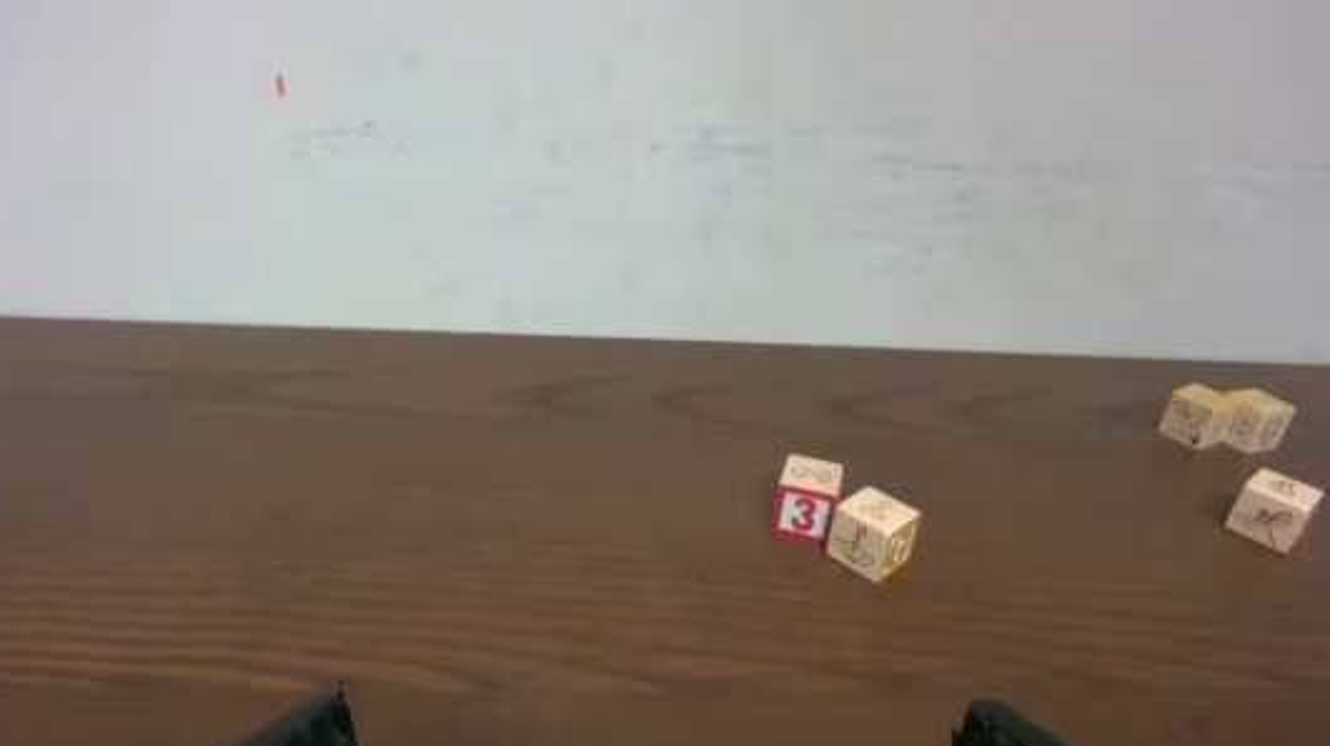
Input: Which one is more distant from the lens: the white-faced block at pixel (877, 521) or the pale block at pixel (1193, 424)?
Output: pale block
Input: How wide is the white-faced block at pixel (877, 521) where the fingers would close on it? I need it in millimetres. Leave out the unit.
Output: 41
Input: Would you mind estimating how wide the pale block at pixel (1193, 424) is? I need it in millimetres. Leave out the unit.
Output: 38
